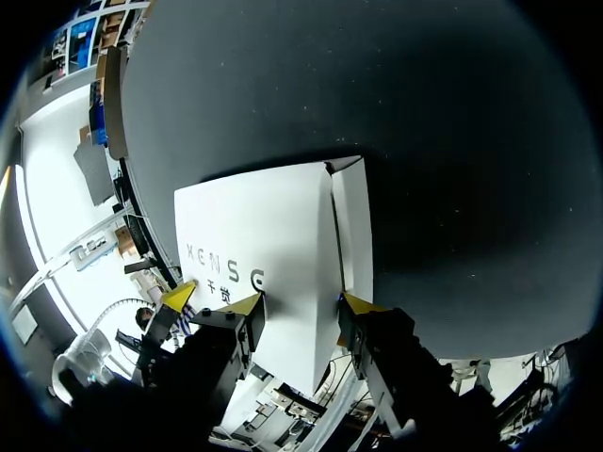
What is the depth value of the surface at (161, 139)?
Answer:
about 24.6 cm
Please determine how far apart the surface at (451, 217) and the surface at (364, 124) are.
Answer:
about 7.3 cm
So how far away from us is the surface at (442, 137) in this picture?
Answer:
about 7.6 cm
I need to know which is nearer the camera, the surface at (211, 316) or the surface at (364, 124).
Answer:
the surface at (211, 316)
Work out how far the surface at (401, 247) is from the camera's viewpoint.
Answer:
about 11.7 cm
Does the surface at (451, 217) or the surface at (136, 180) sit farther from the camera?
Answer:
the surface at (136, 180)
